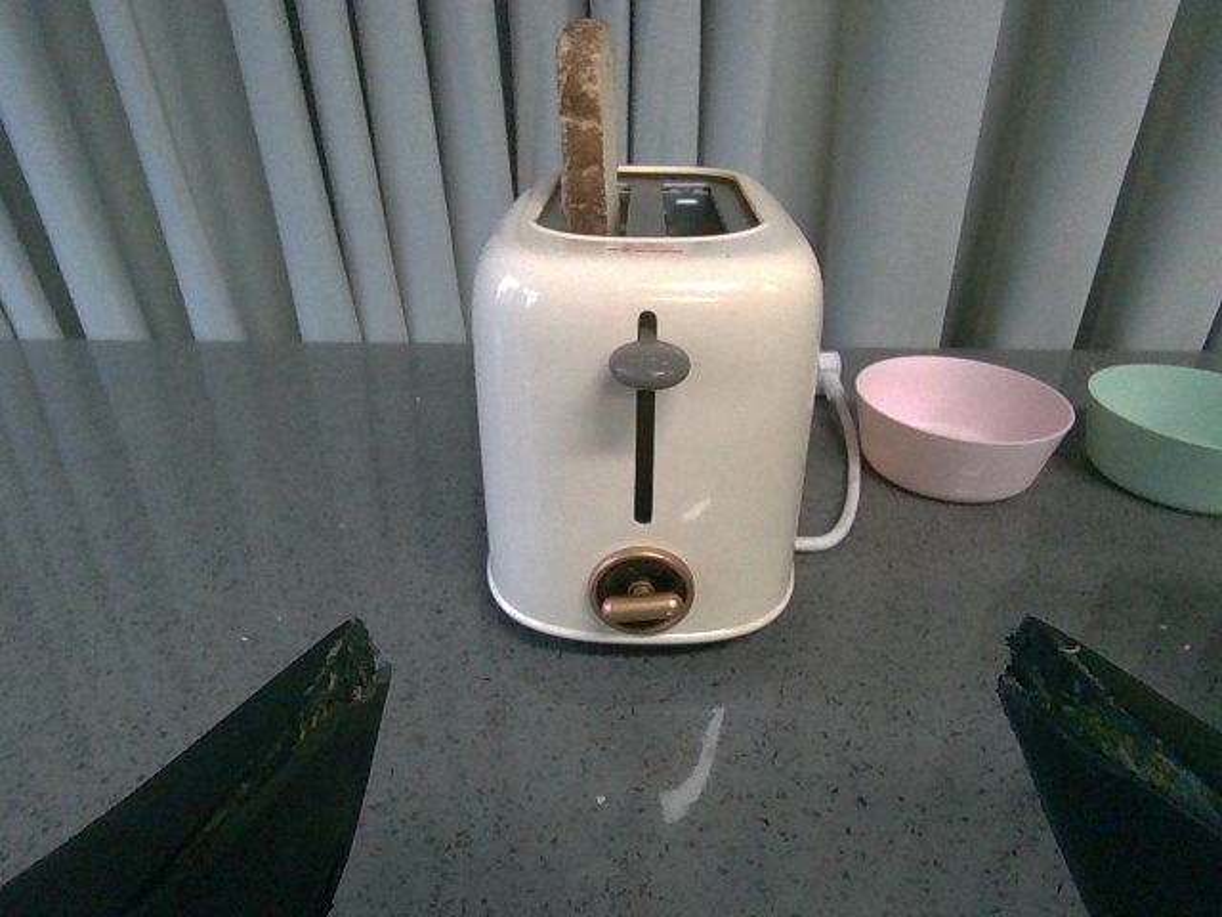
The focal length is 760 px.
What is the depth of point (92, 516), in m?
0.416
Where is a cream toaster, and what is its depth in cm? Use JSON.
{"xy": [646, 354], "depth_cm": 22.7}
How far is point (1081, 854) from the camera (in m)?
0.085
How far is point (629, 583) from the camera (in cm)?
28.4
